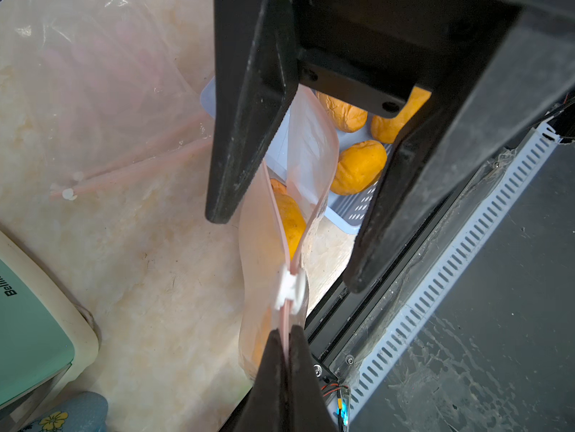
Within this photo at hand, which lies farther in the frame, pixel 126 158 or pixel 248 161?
pixel 126 158

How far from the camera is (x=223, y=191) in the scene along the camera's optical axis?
0.280 feet

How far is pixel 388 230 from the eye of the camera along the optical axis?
0.077 m

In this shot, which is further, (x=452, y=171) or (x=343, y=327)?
(x=343, y=327)

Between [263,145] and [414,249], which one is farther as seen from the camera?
[414,249]

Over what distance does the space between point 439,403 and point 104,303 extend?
0.509 meters

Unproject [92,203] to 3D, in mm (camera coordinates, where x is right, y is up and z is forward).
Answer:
(-304, 18, 366)

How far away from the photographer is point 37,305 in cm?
31.5

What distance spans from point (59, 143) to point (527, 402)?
0.787 metres

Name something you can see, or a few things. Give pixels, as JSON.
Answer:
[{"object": "clear plastic zipper bag", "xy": [259, 239]}]

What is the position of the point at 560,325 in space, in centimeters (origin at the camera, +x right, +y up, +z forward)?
(39.6, -14.9, 36.4)

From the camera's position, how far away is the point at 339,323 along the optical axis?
0.364m

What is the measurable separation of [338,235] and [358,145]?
0.127m

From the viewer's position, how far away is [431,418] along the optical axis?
1.168 ft

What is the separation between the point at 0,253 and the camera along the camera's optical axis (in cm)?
32.6

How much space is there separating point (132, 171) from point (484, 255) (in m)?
0.547

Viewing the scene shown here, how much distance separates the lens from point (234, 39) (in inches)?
2.72

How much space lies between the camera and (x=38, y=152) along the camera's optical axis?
368 mm
